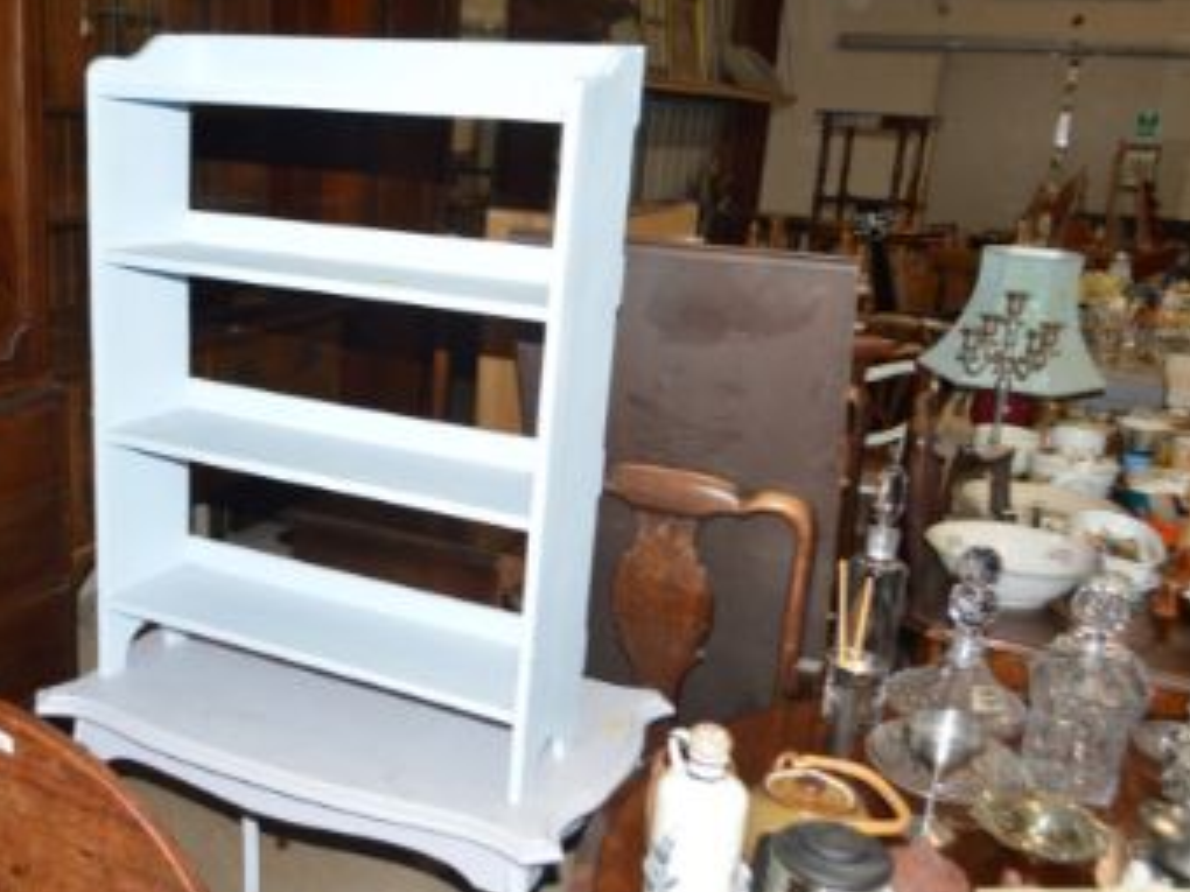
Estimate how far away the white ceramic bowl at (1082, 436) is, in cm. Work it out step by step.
Edges: (1047, 437), (1108, 440)
Actual size ≈ 12.3 cm
Size in the image = sqrt((1108 - 1047)^2 + (440 - 437)^2) = 61 px
Focal length ≈ 1250 px
Distance from the camera = focal length * actual size / size in the image = 1250 * 12.3 / 61 = 252.0 cm
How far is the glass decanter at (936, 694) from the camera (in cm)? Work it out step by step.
Edges: (999, 558), (875, 767)
Actual size ≈ 25.4 cm
Size in the image = sqrt((999 - 875)^2 + (767 - 558)^2) = 243 px
Distance from the camera = focal length * actual size / size in the image = 1250 * 25.4 / 243 = 130.7 cm
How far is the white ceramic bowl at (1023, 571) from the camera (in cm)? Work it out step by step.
Edges: (924, 536), (1090, 568)
Actual size ≈ 24.5 cm
Size in the image = sqrt((1090 - 924)^2 + (568 - 536)^2) = 169 px
Distance from the camera = focal length * actual size / size in the image = 1250 * 24.5 / 169 = 181.2 cm
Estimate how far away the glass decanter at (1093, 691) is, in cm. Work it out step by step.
Edges: (1125, 581), (1052, 790)
Actual size ≈ 23.4 cm
Size in the image = sqrt((1125 - 1052)^2 + (790 - 581)^2) = 221 px
Distance from the camera = focal length * actual size / size in the image = 1250 * 23.4 / 221 = 132.4 cm
